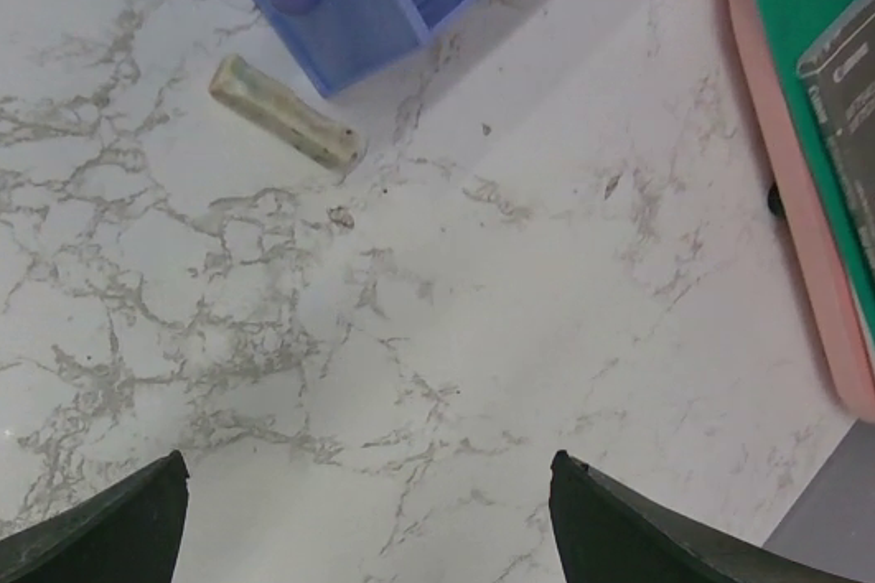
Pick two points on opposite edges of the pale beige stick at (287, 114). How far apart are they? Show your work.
Actual size: about 1.5 cm
Edges: (275, 133), (298, 99)
Size in pixels = sqrt((298 - 275)^2 + (133 - 99)^2) = 41 px
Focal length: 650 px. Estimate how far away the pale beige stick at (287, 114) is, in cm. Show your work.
Distance from the camera = focal length * actual size / size in pixels = 650 * 1.5 / 41 = 23.8 cm
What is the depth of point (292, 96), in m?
0.228
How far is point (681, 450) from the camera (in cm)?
38.0
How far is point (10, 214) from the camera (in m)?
0.213
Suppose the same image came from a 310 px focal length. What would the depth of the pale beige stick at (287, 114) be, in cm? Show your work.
Distance from the camera = focal length * actual size / size in pixels = 310 * 1.5 / 41 = 11.3 cm
